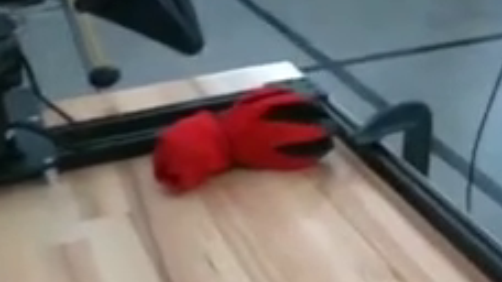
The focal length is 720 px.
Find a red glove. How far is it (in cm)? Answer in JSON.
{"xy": [267, 133], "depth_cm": 71.3}
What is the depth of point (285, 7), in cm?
398.7
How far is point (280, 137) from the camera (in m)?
0.714
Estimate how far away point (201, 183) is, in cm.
72.2
